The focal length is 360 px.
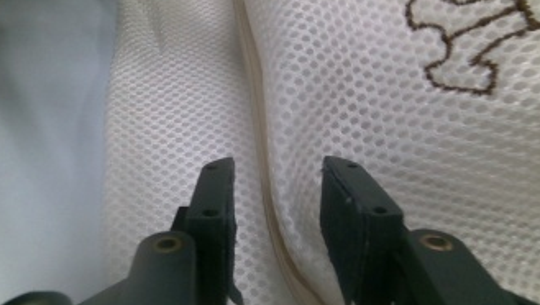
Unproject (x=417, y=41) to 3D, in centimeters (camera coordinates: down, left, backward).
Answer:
(-3.1, -4.1, -10.3)

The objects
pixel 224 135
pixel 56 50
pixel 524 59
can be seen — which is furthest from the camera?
pixel 56 50

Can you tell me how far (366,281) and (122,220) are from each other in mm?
95

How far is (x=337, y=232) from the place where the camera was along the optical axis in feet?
0.27

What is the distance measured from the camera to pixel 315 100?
11.8 centimetres

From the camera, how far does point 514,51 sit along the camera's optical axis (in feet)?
0.31

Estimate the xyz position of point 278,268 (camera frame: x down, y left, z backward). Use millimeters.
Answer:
(32, -2, -98)

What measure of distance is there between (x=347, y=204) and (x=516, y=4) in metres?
0.09

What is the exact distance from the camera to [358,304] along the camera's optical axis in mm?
74

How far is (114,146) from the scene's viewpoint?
14.8 centimetres

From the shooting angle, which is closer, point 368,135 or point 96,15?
point 368,135

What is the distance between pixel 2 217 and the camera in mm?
131

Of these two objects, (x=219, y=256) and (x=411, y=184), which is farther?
(x=411, y=184)

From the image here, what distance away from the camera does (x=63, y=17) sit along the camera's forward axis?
19.6cm

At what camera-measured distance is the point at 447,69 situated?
98 millimetres

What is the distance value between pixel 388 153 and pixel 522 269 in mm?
46

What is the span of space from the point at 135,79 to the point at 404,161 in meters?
0.13
